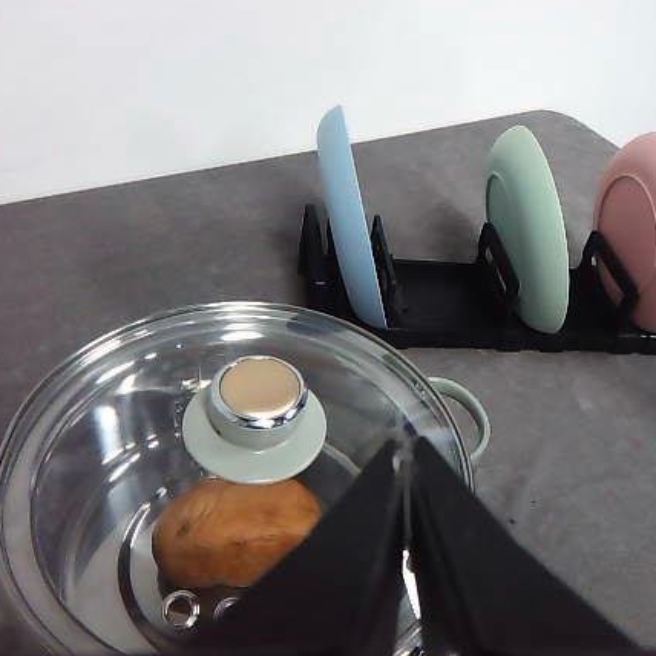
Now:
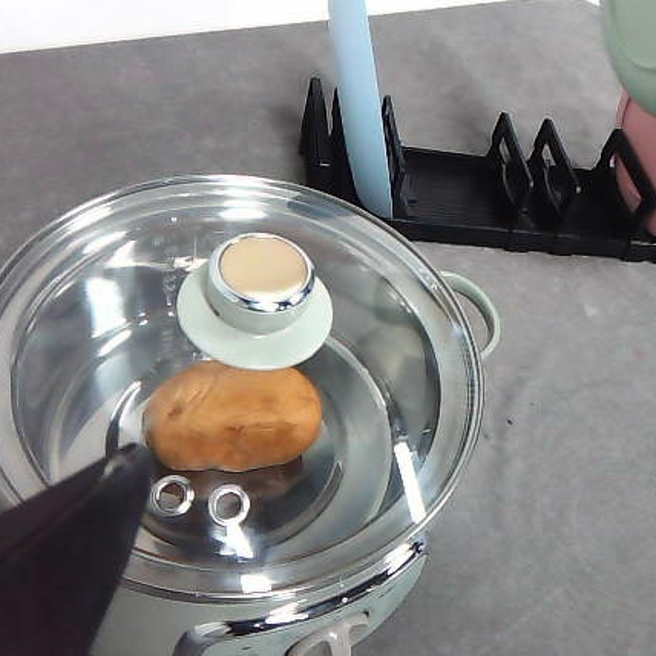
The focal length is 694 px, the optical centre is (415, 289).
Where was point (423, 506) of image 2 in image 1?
[419, 607]
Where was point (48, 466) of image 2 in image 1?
[64, 588]
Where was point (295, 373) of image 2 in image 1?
[294, 484]
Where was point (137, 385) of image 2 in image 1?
[147, 506]
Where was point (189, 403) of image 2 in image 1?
[195, 521]
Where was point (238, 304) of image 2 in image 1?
[238, 423]
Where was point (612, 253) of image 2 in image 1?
[601, 347]
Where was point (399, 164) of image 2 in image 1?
[390, 277]
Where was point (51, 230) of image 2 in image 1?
[68, 365]
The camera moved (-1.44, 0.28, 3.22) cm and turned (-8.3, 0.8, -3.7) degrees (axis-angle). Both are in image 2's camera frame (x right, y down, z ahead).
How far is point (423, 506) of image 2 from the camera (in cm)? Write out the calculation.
Same point in image 1: (419, 607)
Lens distortion: small
Corrected for the turn = (419, 607) rotated by (8.3, -0.8, 3.7) degrees = (393, 492)
Parallax in x = 393 - 423 = -30 px
Pixels from centre = 393 - 415 = -22 px
Depth = (focal length · move right - pixels from centre · move ahead) / parallax = (694 · (-1.44) - (-22) · 3.22) / (-30) = (-999.36 - (-70.84)) / (-30) = -928.52 / (-30) = 31.0 cm
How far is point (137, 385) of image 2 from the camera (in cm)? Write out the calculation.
Same point in image 1: (147, 506)
Lens distortion: small
Corrected for the turn = (147, 506) rotated by (8.3, -0.8, 3.7) degrees = (135, 383)
Parallax in x = 135 - 137 = -2 px, too small to triangulate
Depth ≈ 42.2 cm
